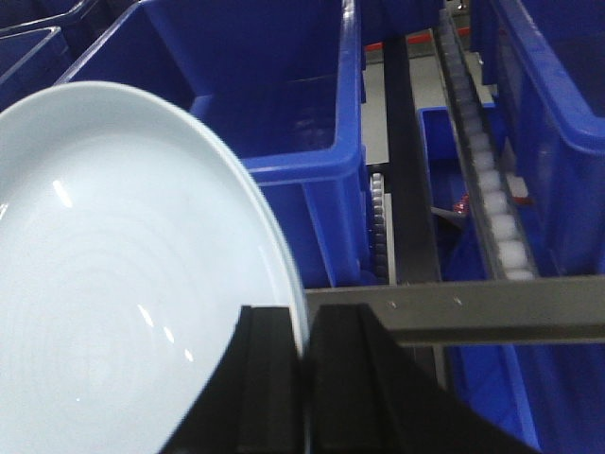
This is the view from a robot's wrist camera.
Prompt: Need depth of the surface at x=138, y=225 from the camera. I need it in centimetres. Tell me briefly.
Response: The camera is 16.3 cm from the surface at x=138, y=225.

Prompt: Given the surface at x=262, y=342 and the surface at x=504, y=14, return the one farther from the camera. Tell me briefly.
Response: The surface at x=504, y=14 is farther.

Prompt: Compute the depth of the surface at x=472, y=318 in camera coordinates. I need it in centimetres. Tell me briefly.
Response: It's about 43.0 cm away.

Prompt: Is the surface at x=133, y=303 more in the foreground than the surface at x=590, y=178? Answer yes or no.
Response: yes

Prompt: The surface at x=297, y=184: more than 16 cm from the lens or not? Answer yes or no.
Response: yes

